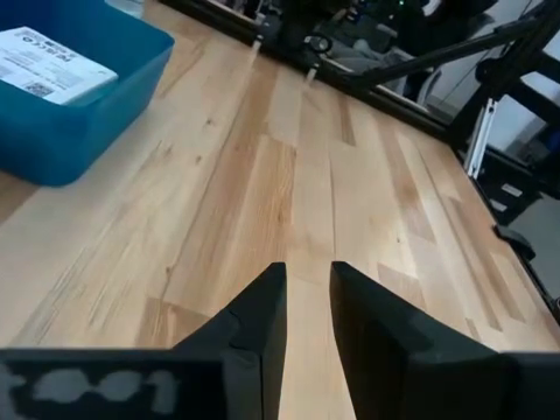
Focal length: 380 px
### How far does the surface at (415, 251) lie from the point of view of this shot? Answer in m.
0.390 m

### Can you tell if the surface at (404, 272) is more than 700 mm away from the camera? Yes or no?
no

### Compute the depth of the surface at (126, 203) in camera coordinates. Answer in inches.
10.4 in

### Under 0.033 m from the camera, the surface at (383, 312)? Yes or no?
no

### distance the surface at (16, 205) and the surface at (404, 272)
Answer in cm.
30.8 cm

